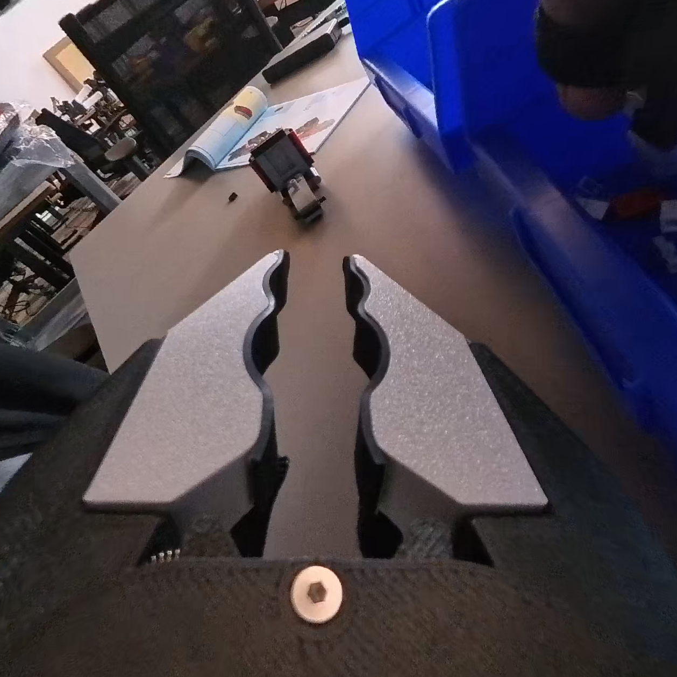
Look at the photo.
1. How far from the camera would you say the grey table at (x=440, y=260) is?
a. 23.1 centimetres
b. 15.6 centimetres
a
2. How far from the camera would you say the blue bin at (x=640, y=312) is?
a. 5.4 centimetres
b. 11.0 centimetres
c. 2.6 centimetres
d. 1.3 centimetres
b
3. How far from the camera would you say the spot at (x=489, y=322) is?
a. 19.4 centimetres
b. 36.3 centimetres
a
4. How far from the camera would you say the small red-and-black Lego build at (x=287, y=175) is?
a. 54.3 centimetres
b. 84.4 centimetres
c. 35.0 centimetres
c
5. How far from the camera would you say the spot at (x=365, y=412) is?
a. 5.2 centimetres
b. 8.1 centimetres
b
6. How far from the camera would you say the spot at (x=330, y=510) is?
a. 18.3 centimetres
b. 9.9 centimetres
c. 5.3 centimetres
a
